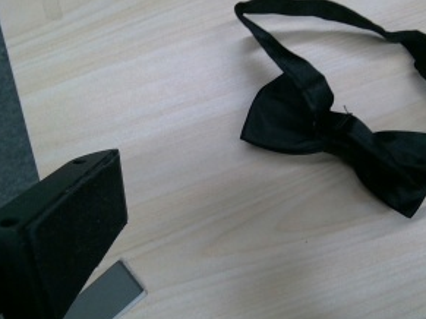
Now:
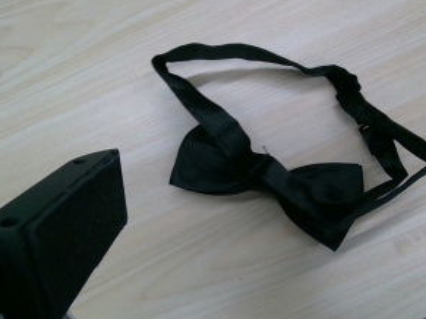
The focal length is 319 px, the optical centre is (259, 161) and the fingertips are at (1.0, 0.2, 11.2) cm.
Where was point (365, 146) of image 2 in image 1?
out of view
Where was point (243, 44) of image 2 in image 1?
[327, 0]
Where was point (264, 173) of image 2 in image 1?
[350, 130]
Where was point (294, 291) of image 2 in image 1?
[360, 258]
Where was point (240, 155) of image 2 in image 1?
[323, 112]
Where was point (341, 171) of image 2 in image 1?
[415, 140]
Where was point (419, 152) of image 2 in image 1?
out of view
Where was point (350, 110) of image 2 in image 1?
out of view
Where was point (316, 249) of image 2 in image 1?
[386, 217]
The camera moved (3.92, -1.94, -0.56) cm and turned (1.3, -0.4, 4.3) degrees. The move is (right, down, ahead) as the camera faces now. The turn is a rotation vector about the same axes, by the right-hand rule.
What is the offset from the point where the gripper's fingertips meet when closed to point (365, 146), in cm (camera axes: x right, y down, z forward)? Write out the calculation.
Same point in image 1: out of view, so can't triangulate
Depth ≈ 18.3 cm
Right of the camera = (x − centre x) × depth ÷ focal length = (365 − 259) × 18.3 ÷ 319 = 6.1 cm
Down from the camera = (y − centre y) × depth ÷ focal length = (146 − 161) × 18.3 ÷ 319 = -0.9 cm
From the fingertips = (right, down, depth) − fingertips = (6.1, -0.9, 18.3) − (1.0, 0.2, 11.2) = (5.1, -1.1, 7.1) cm
Between the fingers? no
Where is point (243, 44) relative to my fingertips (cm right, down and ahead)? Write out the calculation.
Same point in image 1: (327, 0)
Lens distortion: small
Corrected for the turn = (327, 0) rotated by (-1.3, 0.4, -4.3) degrees = (317, 4)
Disparity in x = 317 − 243 = 74 px
Pixels from centre = 317 − 259 = 58 px
Depth = (focal length × move right − pixels from centre × move ahead) ÷ disparity = (319 × 3.92 − 58 × (-0.56)) ÷ 74 = (1250.48 − (-32.48)) ÷ 74 = 1282.96 ÷ 74 = 17.3 cm
Right of the camera = (x − centre x) × depth ÷ focal length = (243 − 259) × 17.3 ÷ 319 = -0.9 cm
Down from the camera = (y − centre y) × depth ÷ focal length = (44 − 161) × 17.3 ÷ 319 = -6.3 cm
From the fingertips = (right, down, depth) − fingertips = (-0.9, -6.3, 17.3) − (1.0, 0.2, 11.2) = (-1.9, -6.5, 6.1) cm
Between the fingers? no
